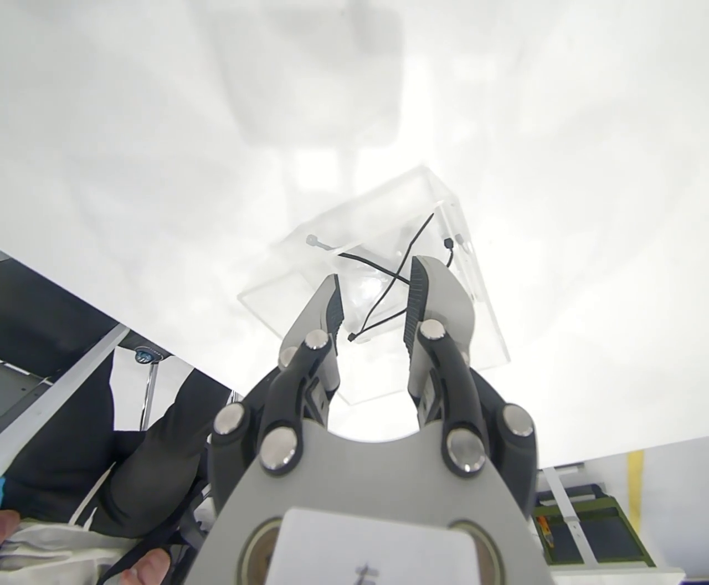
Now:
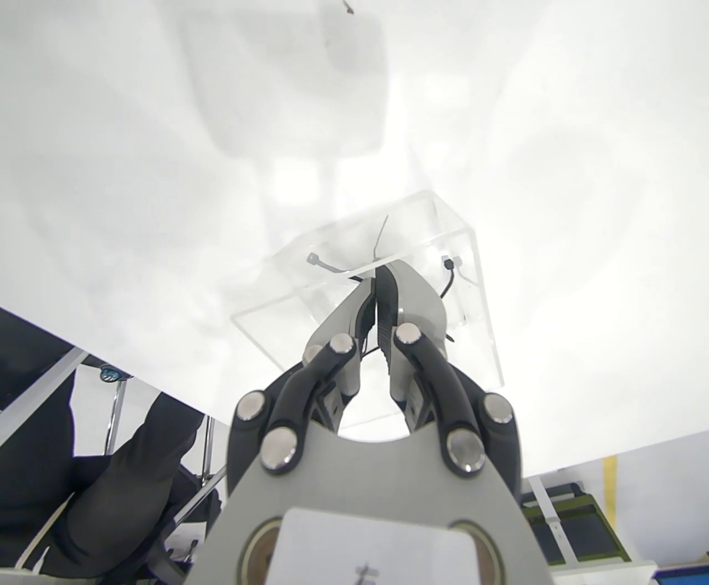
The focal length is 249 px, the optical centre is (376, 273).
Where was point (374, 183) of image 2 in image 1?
[378, 164]
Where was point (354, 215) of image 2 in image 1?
[360, 197]
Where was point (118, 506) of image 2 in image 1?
[151, 478]
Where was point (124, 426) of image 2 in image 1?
[156, 405]
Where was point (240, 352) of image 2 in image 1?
[257, 330]
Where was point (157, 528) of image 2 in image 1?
[187, 499]
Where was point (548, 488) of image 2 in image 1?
[568, 488]
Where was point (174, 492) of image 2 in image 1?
[202, 467]
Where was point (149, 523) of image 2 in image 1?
[180, 495]
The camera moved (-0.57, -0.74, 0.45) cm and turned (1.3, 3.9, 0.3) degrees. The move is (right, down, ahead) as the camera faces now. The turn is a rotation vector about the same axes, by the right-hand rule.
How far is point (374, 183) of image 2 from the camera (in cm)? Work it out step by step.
In image 1: (378, 164)
Lens distortion: small
With the camera's turn undone = (378, 164) rotated by (-1.3, -3.9, -0.3) degrees = (361, 171)
Disparity in x = 361 − 374 = -13 px
Pixels from centre = 361 − 376 = -15 px
Depth = (focal length × move right − pixels from centre × move ahead) ÷ disparity = (249 × (-0.57) − (-15) × 0.45) ÷ (-13) = (-141.93 − (-6.75)) ÷ (-13) = -135.18 ÷ (-13) = 10.4 cm
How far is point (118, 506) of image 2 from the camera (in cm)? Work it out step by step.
In image 1: (151, 478)
Lens distortion: small
With the camera's turn undone = (151, 478) rotated by (-1.3, -3.9, -0.3) degrees = (114, 504)
Disparity in x = 114 − 118 = -4 px, too small to triangulate
Depth ≈ 58.9 cm
